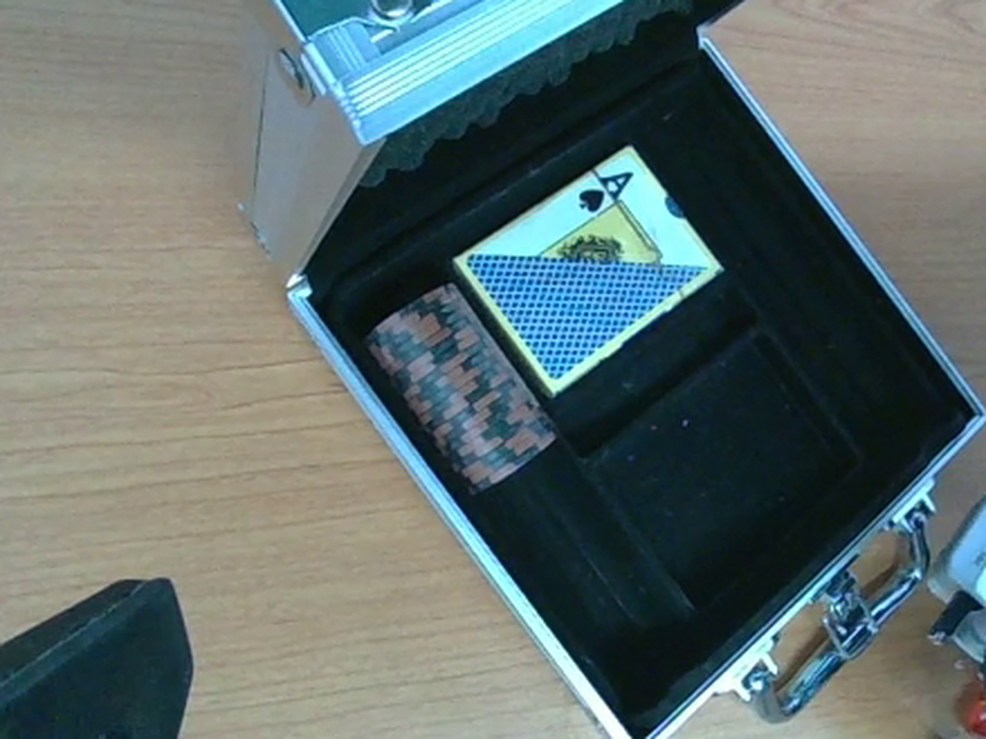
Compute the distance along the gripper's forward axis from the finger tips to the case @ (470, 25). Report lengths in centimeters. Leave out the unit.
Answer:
5.6
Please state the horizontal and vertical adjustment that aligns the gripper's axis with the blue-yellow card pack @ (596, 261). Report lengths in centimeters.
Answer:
right: 0.4, down: 5.6
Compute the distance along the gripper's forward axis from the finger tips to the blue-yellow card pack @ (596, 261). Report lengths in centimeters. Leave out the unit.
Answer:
25.5
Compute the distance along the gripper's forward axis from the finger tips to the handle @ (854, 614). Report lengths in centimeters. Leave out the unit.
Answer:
19.9
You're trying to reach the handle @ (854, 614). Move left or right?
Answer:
right
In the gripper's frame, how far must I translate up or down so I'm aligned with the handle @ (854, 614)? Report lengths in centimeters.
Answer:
down: 18.6
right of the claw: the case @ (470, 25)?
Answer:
no
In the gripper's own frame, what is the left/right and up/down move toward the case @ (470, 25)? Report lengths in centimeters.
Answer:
left: 1.6, up: 5.7
